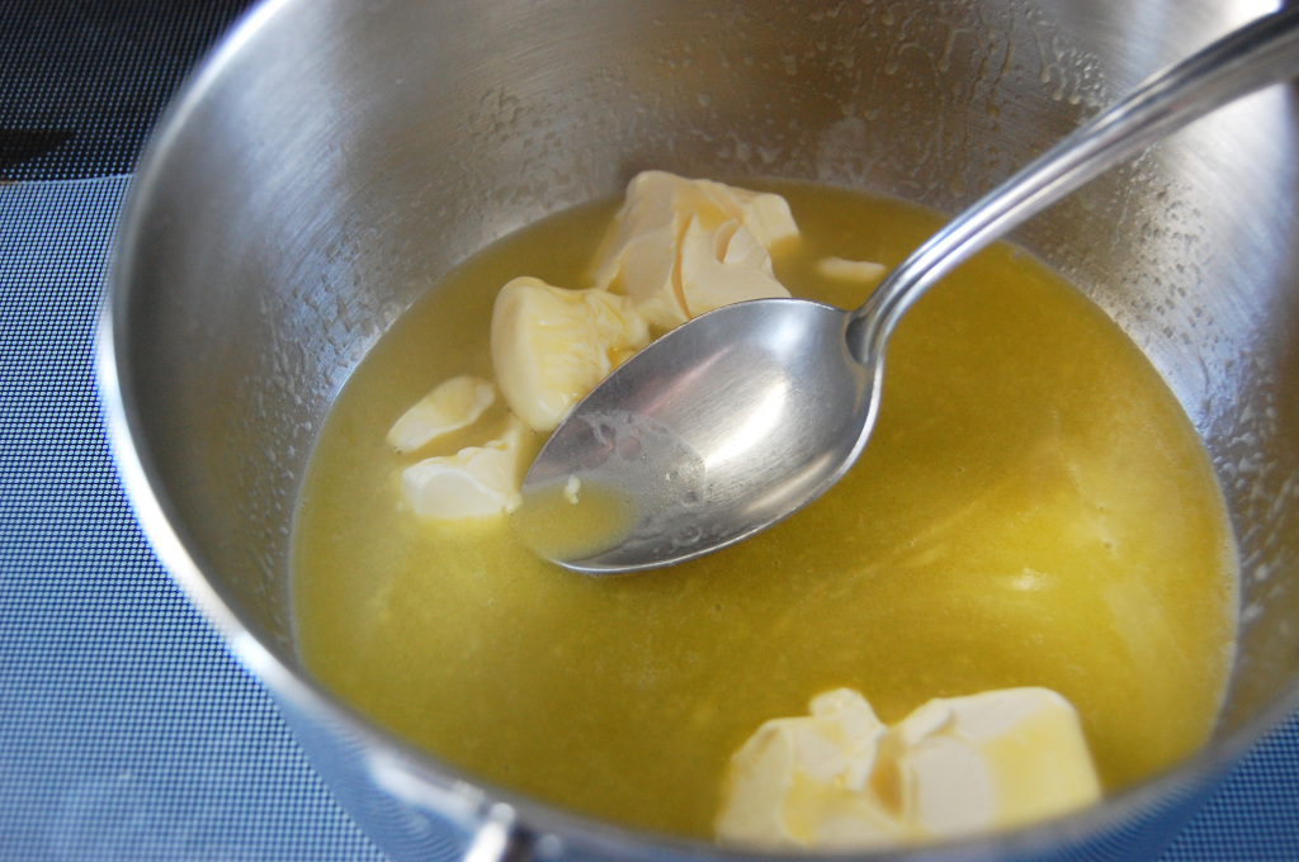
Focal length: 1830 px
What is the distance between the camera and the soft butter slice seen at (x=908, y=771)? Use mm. 263 mm
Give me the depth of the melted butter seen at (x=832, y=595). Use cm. 29.7 cm
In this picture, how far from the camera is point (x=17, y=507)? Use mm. 317 mm
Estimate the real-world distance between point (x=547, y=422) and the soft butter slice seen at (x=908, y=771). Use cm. 9.4 cm
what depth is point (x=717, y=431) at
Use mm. 314 mm
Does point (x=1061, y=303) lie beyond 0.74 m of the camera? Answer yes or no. No
